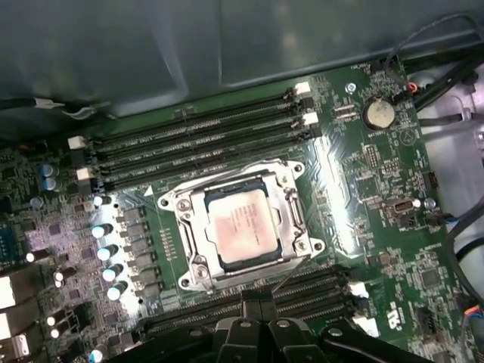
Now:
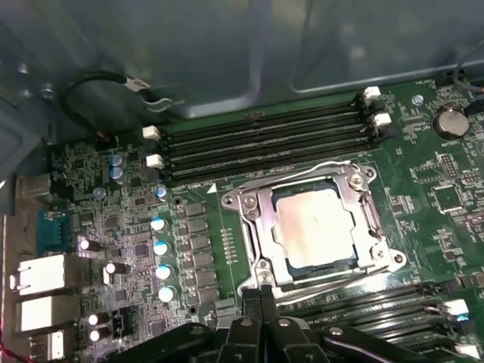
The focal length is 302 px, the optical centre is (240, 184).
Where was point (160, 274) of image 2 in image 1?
[106, 277]
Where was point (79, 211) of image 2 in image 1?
[20, 221]
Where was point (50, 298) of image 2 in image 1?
[5, 314]
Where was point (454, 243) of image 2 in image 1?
[367, 228]
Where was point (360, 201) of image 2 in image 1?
[287, 198]
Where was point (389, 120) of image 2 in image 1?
[315, 120]
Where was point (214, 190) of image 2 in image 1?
[150, 192]
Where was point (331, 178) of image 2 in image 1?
[261, 177]
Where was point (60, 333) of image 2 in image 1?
[23, 335]
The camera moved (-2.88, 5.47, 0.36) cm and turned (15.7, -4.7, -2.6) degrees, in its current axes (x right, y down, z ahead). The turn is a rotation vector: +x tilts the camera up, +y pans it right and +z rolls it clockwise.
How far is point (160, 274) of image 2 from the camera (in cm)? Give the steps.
Match in image 1: (106, 277)
Lens distortion: small
Without the rotation = (106, 277) rotated by (-15.7, 4.7, 2.6) degrees = (113, 367)
Shift in y = 367 − 274 = 93 px
Pixels from centre = 367 − 184 = 183 px
Depth = (focal length × move down − pixels from centre × move ahead) ÷ shift = (302 × 5.47 − 183 × 0.36) ÷ 93 = (1651.94 − 65.88) ÷ 93 = 1586.06 ÷ 93 = 17.1 cm
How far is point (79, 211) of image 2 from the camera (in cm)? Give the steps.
Match in image 1: (20, 221)
Lens distortion: small
Without the rotation = (20, 221) rotated by (-15.7, 4.7, 2.6) degrees = (39, 295)
Shift in y = 295 − 211 = 84 px
Pixels from centre = 295 − 184 = 111 px
Depth = (focal length × move down − pixels from centre × move ahead) ÷ shift = (302 × 5.47 − 111 × 0.36) ÷ 84 = (1651.94 − 39.96) ÷ 84 = 1611.98 ÷ 84 = 19.2 cm
